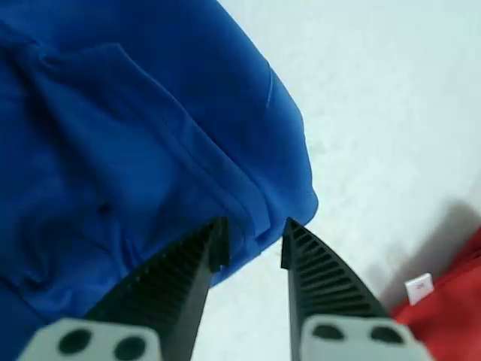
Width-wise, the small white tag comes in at 1.5 cm.
